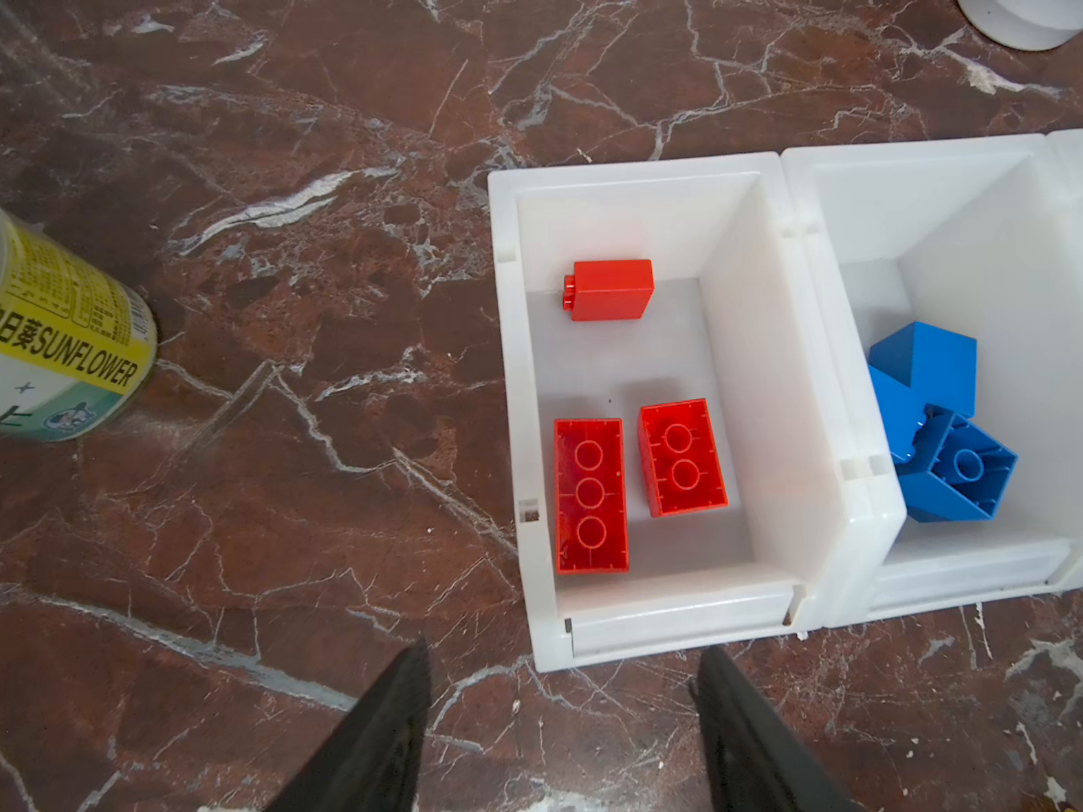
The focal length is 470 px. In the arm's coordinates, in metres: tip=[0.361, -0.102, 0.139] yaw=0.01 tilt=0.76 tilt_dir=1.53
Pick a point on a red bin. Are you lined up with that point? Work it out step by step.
Red bin: pixel (655, 628)
Going straight down, the gripper lands at: (547, 628)
Offset right in the picture: about 0.043 m
Offset up in the picture: about -0.002 m
Picture right, in the arm's axes = (cos(yaw), sin(yaw)) = (cos(0.01), sin(0.01)) = (1.000, 0.010)
Picture up, in the arm's axes = (-sin(yaw), cos(yaw)) = (-0.010, 1.000)
Move = offset right * picture right + offset up * picture up = 0.043 * (1.000, 0.010) + (-0.002) * (-0.010, 1.000) = (0.043, -0.002) m
New position = tip + move = (0.361, -0.102) + (0.043, -0.002) = (0.404, -0.104) m
Distance to move = sqrt(0.043^2 + (-0.002)^2) = 0.043 m
Lined up (within 0.02 m)? 0.043 >= 0.02, so no
